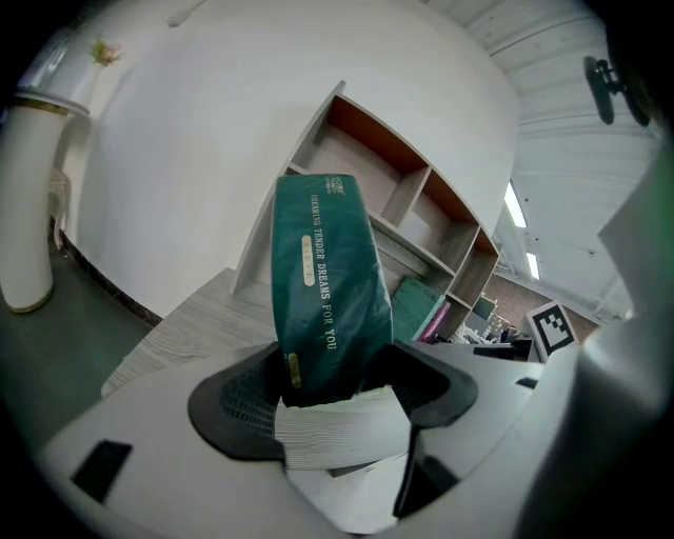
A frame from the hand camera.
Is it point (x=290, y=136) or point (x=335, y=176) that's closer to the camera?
point (x=335, y=176)
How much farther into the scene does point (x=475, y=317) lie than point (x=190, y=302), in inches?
69.1
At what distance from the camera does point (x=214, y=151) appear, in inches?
13.1
